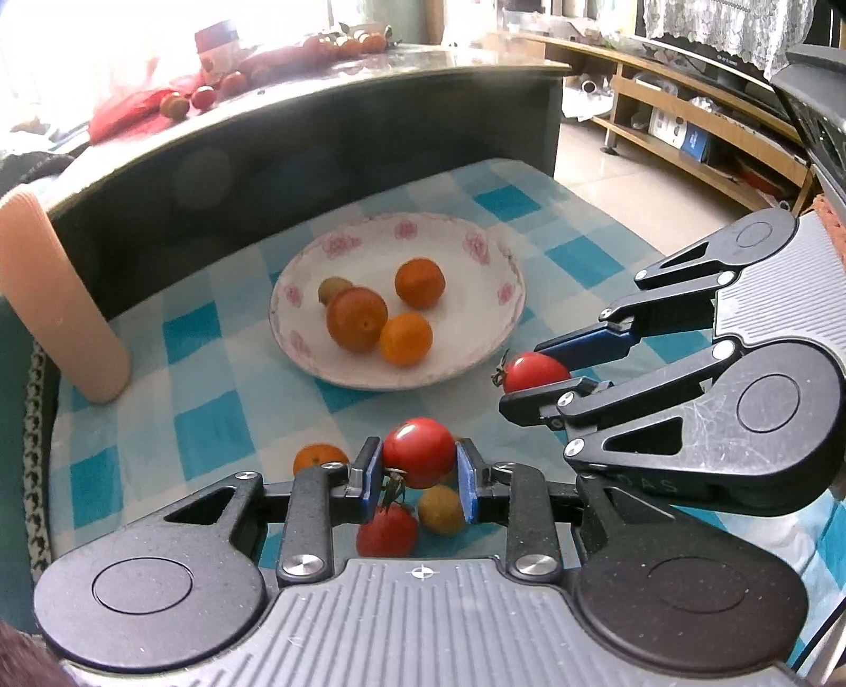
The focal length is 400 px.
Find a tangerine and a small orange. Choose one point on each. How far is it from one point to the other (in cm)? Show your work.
Tangerine: at (357, 313), depth ≈ 23.8 cm
Small orange: at (406, 335), depth ≈ 23.5 cm
Difference in the image plane ≈ 3.3 cm
Depth difference = 23.8 − 23.5 = 0.3 cm
Straight-line distance = √(difference in the image plane² + depth difference²) = √(3.3² + 0.3²) = 3.3 cm
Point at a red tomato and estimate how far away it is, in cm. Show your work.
Location: (421, 447)
Opposite edges: (394, 429), (448, 474)
Apparent size = √((448 − 394)² + (474 − 429)²) = 70 px
True size ≈ 2.5 cm
Distance from the camera = focal length × true size ÷ apparent size = 400 × 2.5 ÷ 70 = 14.3 cm
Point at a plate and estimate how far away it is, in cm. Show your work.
Location: (480, 306)
Opposite edges: (270, 304), (525, 299)
Apparent size = √((525 − 270)² + (304 − 299)²) = 255 px
True size ≈ 17.3 cm
Distance from the camera = focal length × true size ÷ apparent size = 400 × 17.3 ÷ 255 = 27.1 cm
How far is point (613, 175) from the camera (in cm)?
104.8
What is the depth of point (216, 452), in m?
0.222
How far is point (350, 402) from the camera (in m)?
0.243
